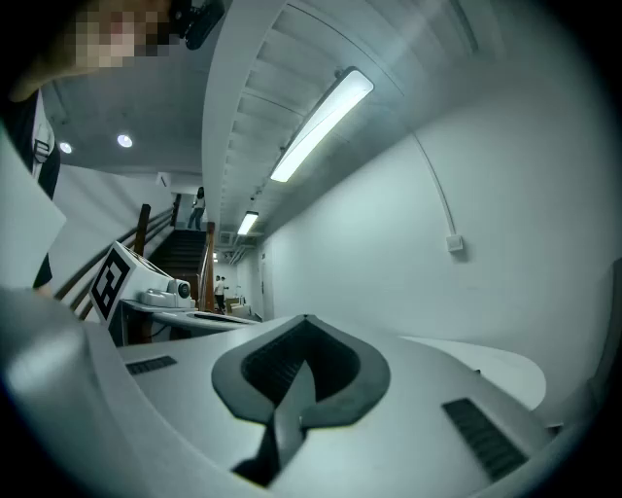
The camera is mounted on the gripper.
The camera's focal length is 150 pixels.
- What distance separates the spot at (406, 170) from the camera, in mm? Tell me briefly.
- From the lens, the spot at (406, 170) is about 880 mm away.
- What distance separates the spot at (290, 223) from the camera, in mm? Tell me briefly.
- From the lens, the spot at (290, 223) is about 2377 mm away.
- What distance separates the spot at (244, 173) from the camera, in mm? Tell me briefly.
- From the lens, the spot at (244, 173) is about 1695 mm away.
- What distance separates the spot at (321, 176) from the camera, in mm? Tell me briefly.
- From the lens, the spot at (321, 176) is about 1728 mm away.
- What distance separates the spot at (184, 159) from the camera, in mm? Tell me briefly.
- From the lens, the spot at (184, 159) is about 2763 mm away.
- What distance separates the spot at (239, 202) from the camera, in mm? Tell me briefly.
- From the lens, the spot at (239, 202) is about 2377 mm away.
